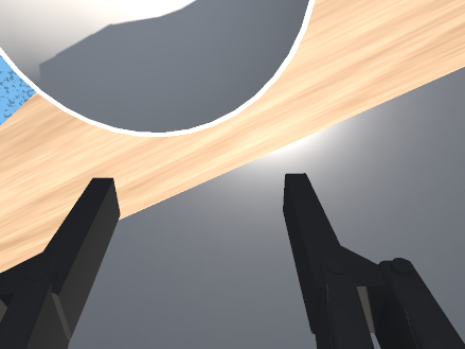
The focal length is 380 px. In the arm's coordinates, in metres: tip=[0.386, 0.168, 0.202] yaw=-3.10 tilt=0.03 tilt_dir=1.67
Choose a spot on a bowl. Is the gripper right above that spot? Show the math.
Bowl: pixel (145, 37)
Spot straight below the gripper: (210, 70)
Error right in the image ≈ -0.046 m
Error up in the image ≈ 0.019 m
Image right, in the arm's axes = (cos(yaw), sin(yaw)) = (cos(-3.10), sin(-3.10)) = (-0.999, -0.042)
Image up, in the arm's axes = (-sin(yaw), cos(yaw)) = (0.042, -0.999)
Move = error right × image right + error up × image up = -0.046 × (-0.999, -0.042) + 0.019 × (0.042, -0.999) = (0.047, -0.017) m
New position = tip + move = (0.386, 0.168) + (0.047, -0.017) = (0.433, 0.151) m
Length of the move = √(0.047² + (-0.017)²) = 0.050 m
Lined up (within 0.02 m)? 0.050 ≥ 0.02, so no
